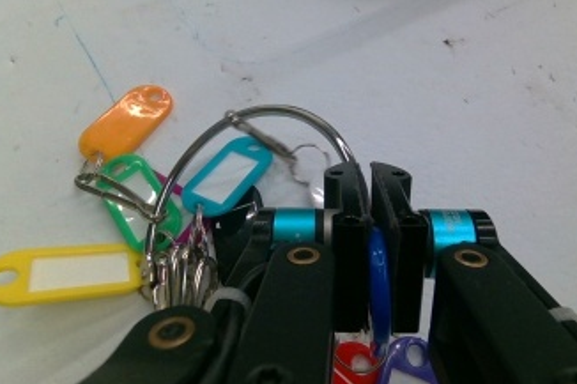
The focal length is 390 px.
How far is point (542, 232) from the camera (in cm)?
15.8
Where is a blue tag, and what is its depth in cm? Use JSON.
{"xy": [229, 174], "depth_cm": 16.0}
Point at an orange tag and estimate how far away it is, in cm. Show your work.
Pixel: (115, 135)
Edges: (89, 158), (166, 90)
Apparent span = sqrt((166 - 89)**2 + (158 - 90)**2) = 103 px
True span ~ 4.7 cm
Depth = focal length * true span / apparent span = 390 * 4.7 / 103 = 17.8 cm
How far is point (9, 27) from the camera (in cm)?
20.7
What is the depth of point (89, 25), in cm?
21.1
